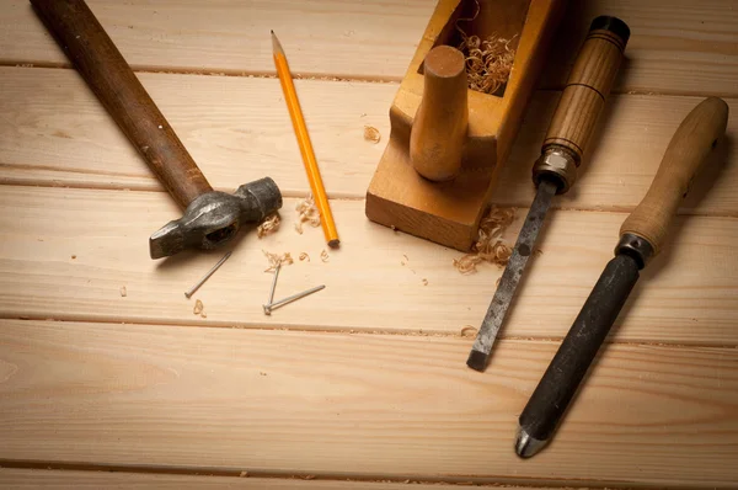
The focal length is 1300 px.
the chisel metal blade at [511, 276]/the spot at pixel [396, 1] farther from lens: spot at pixel [396, 1]
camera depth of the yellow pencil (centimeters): 101
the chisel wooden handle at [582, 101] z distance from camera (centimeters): 97
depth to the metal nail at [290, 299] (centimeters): 96
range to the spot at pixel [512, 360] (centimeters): 93
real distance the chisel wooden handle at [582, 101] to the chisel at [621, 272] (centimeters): 14
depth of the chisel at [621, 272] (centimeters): 92
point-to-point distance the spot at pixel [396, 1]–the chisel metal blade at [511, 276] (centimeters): 28
